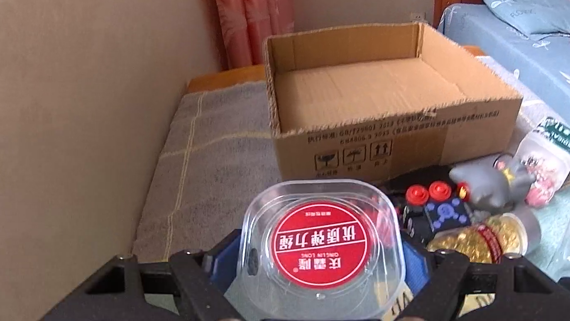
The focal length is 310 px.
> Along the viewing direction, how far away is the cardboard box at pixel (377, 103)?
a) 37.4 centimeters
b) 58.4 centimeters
a
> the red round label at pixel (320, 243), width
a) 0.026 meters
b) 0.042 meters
b
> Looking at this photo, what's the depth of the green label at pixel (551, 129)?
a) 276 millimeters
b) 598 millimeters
a
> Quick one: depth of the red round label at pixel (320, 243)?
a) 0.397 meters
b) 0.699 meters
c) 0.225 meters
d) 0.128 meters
d
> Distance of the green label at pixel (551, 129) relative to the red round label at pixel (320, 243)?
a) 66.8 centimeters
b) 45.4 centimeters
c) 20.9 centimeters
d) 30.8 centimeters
d
